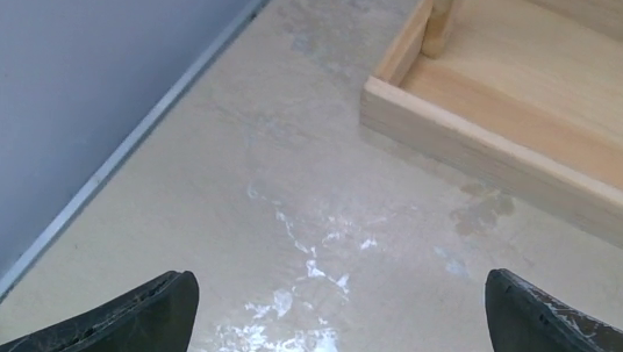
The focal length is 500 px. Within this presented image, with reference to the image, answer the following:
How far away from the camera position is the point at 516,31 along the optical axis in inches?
19.37

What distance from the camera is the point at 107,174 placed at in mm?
454

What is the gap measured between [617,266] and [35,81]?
18.79 inches

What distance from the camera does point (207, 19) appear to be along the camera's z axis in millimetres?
524

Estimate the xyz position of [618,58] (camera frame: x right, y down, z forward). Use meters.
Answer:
(0.308, -0.118, 0.474)

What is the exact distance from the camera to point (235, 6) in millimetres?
553

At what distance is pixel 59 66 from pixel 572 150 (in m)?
0.431

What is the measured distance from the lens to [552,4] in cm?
49.8

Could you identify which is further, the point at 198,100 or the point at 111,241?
the point at 198,100

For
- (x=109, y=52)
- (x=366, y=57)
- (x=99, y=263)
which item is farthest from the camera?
(x=366, y=57)

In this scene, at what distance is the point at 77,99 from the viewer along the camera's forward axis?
43.4 centimetres

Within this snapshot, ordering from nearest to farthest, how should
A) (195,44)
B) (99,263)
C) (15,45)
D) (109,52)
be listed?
(15,45) → (99,263) → (109,52) → (195,44)

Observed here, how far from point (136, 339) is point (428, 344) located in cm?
29.7

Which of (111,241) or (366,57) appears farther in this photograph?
(366,57)

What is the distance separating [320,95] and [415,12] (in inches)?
4.47

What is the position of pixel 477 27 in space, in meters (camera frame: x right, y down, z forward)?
(0.168, -0.150, 0.496)

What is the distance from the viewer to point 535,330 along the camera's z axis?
0.101 meters

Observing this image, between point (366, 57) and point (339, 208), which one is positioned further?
point (366, 57)

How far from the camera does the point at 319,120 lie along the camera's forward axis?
459 millimetres

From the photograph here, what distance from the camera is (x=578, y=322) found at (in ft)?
0.309

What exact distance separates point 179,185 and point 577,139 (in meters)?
0.355

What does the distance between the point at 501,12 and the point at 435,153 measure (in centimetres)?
19.0

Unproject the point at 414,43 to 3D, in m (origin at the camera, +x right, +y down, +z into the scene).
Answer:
(0.093, -0.118, 0.446)
